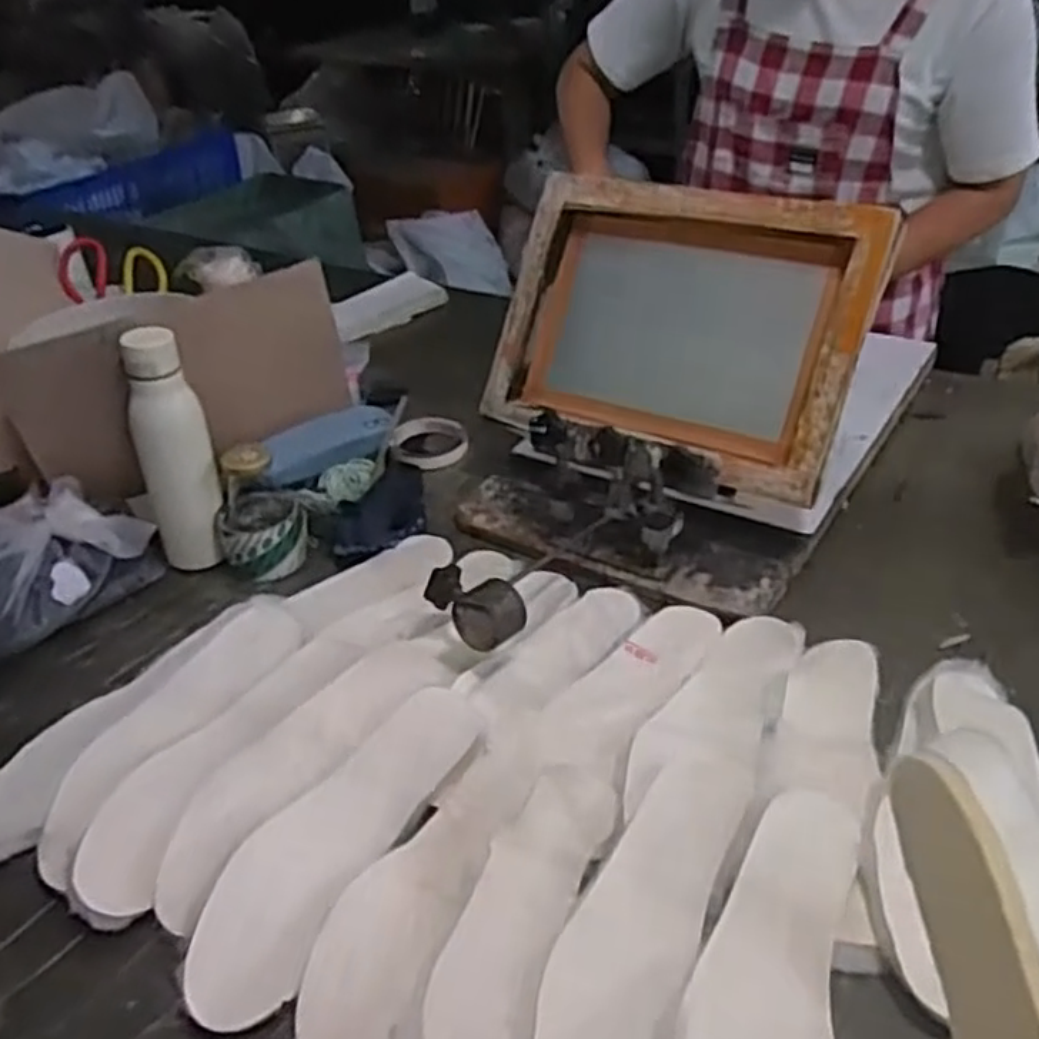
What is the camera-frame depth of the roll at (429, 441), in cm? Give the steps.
Opposite edges: (390, 444), (469, 444)
Physical span across the line of sight: about 9.4 cm
Apparent span = 469 - 390 = 79 px
Focal length: about 930 px
Distance = focal length * physical span / apparent span = 930 * 9.4 / 79 = 110.7 cm
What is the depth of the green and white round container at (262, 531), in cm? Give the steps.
Opposite edges: (262, 490), (262, 584)
Physical span across the line of sight: about 9.4 cm
Apparent span = 584 - 490 = 94 px
Distance = focal length * physical span / apparent span = 930 * 9.4 / 94 = 93.0 cm
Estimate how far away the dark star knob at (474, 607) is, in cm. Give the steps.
Opposite edges: (436, 568), (503, 643)
Physical span across the line of sight: about 8.1 cm
Apparent span = sqrt((503 - 436)^2 + (643 - 568)^2) = 101 px
Distance = focal length * physical span / apparent span = 930 * 8.1 / 101 = 74.6 cm
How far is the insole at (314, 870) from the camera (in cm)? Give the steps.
Opposite edges: (433, 687), (195, 1022)
Physical span across the line of sight: about 28.0 cm
Apparent span = sqrt((433 - 195)^2 + (1022 - 687)^2) = 411 px
Distance = focal length * physical span / apparent span = 930 * 28.0 / 411 = 63.4 cm
